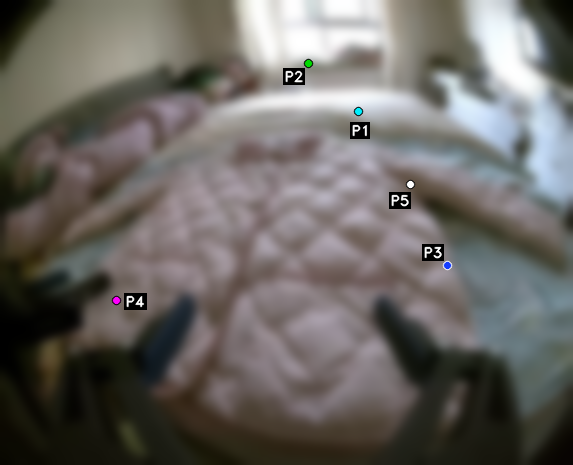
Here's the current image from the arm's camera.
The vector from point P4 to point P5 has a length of 48.4 centimetres.
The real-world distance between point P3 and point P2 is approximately 291.3 centimetres.
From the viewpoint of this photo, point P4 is 22.5 centimetres away.
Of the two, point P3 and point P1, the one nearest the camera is point P3.
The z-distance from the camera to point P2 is 212.7 centimetres.
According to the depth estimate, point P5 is 32.2 centimetres from the camera.
